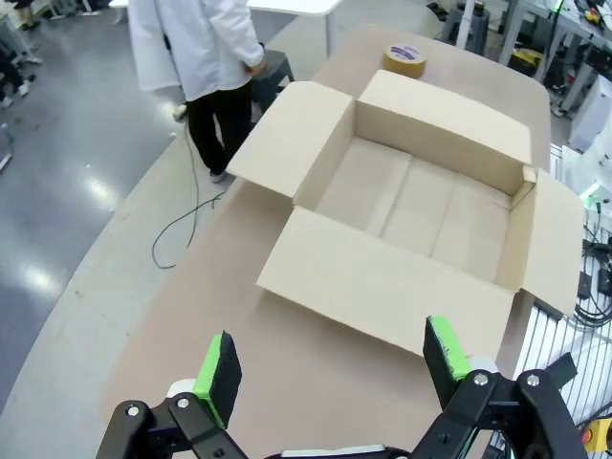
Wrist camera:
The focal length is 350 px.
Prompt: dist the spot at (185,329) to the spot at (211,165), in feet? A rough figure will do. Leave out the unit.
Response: 4

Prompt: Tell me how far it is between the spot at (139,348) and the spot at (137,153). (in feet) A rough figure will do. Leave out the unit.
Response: 6

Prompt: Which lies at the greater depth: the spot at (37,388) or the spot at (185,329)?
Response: spot at (37,388)

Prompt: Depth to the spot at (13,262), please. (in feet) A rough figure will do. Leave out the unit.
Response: 5

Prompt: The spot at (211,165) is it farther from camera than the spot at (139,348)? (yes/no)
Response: yes

